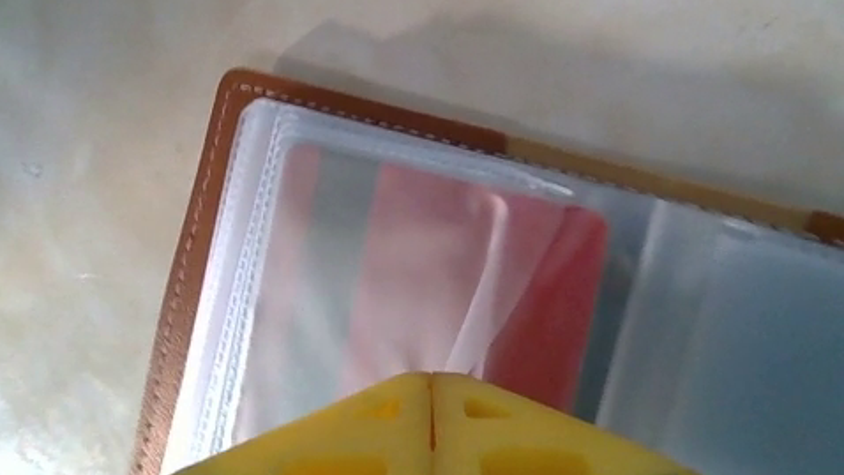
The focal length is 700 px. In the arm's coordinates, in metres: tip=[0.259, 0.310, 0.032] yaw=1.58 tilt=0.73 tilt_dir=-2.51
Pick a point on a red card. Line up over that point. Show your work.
Red card: at (514, 288)
Spot straight below the gripper: (487, 381)
Offset right in the picture ≈ 0.007 m
Offset up in the picture ≈ 0.015 m
Picture right, in the arm's axes = (cos(yaw), sin(yaw)) = (cos(1.58), sin(1.58)) = (-0.009, 1.000)
Picture up, in the arm's axes = (-sin(yaw), cos(yaw)) = (-1.000, -0.009)
Move = offset right * picture right + offset up * picture up = 0.007 * (-0.009, 1.000) + 0.015 * (-1.000, -0.009) = (-0.015, 0.007) m
New position = tip + move = (0.259, 0.310) + (-0.015, 0.007) = (0.244, 0.317) m
Distance to move = sqrt((-0.015)^2 + 0.007^2) = 0.017 m
Lined up before the move (within 0.02 m)? 0.017 < 0.02, so yes
